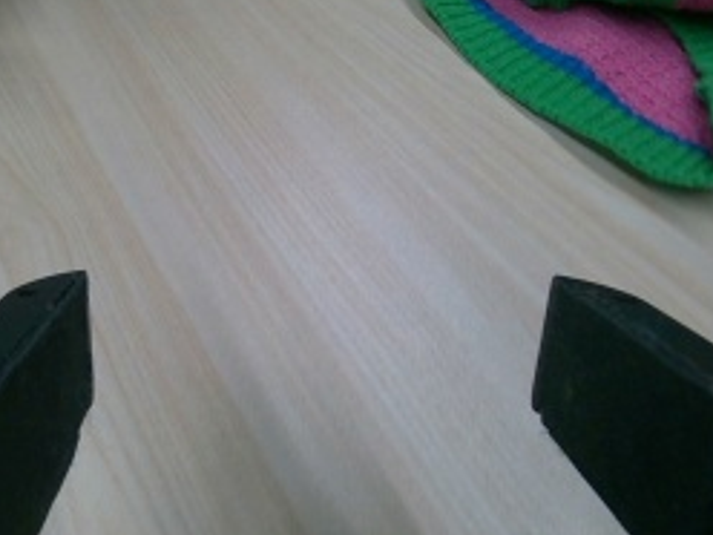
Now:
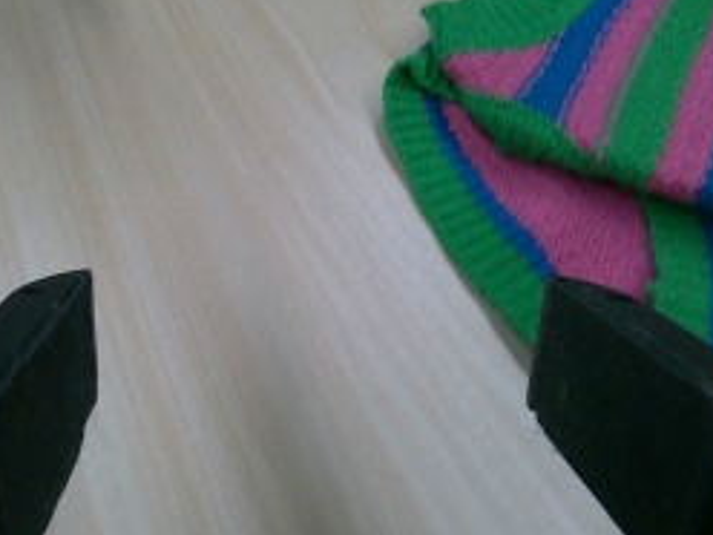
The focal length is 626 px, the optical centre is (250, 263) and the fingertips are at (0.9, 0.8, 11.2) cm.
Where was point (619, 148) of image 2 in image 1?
out of view
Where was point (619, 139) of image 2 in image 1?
out of view
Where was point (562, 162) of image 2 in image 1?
out of view
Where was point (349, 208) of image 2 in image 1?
[398, 65]
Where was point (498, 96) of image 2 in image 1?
out of view
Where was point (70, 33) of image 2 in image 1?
out of view
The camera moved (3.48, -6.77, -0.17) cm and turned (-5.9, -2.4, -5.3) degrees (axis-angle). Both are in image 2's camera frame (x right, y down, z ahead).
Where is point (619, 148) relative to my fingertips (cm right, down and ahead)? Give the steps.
Match in image 1: out of view, so can't triangulate
Depth ≈ 19.0 cm
Right of the camera = (x - centre x) · depth / focal length = (619 - 250) · 19.0 / 626 = 11.2 cm
Down from the camera = (y - centre y) · depth / focal length = (148 - 263) · 19.0 / 626 = -3.5 cm
From the fingertips = (right, down, depth) - fingertips = (11.2, -3.5, 19.0) - (0.9, 0.8, 11.2) = (10.3, -4.3, 7.8) cm
Would the fingertips close on that exact spot? no
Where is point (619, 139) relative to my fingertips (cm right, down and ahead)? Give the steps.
Match in image 1: out of view, so can't triangulate
Depth ≈ 19.1 cm
Right of the camera = (x - centre x) · depth / focal length = (619 - 250) · 19.1 / 626 = 11.3 cm
Down from the camera = (y - centre y) · depth / focal length = (139 - 263) · 19.1 / 626 = -3.8 cm
From the fingertips = (right, down, depth) - fingertips = (11.3, -3.8, 19.1) - (0.9, 0.8, 11.2) = (10.4, -4.6, 7.9) cm
Would the fingertips close on that exact spot? no
